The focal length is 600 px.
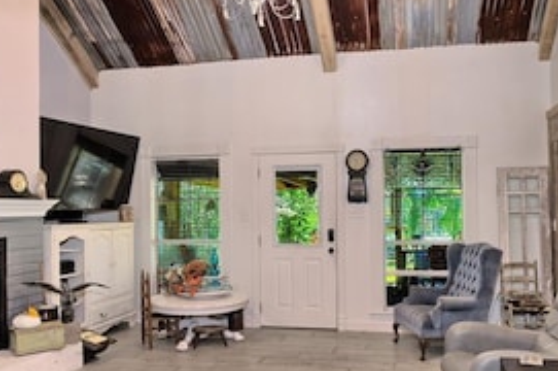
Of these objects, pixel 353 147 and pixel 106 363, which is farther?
pixel 353 147

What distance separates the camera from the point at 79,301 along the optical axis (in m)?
5.76

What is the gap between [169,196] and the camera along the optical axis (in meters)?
6.95

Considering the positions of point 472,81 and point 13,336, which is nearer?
point 13,336

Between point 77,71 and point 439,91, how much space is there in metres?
3.99

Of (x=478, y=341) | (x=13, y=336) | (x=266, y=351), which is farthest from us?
(x=266, y=351)

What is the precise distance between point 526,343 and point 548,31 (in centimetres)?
338

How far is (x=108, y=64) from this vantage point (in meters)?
7.03

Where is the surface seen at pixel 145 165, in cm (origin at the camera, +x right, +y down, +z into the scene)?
(-148, -21, 691)

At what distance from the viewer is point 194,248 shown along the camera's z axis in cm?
684

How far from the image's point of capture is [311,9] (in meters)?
5.73

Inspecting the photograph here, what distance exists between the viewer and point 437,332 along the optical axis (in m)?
4.79

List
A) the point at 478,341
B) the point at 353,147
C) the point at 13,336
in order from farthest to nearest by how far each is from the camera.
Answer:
the point at 353,147
the point at 13,336
the point at 478,341

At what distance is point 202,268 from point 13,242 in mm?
1652

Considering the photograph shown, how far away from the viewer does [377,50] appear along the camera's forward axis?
246 inches

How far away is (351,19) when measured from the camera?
5967mm

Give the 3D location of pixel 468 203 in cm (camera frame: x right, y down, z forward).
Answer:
(198, 19, 601)

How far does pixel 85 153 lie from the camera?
19.7 feet

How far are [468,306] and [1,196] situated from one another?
146 inches

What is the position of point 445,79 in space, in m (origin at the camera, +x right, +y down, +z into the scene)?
(1.75, -1.09, 6.09)

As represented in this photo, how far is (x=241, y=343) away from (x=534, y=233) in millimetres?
3102

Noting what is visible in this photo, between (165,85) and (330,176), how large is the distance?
214 centimetres

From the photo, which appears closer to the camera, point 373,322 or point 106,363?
point 106,363
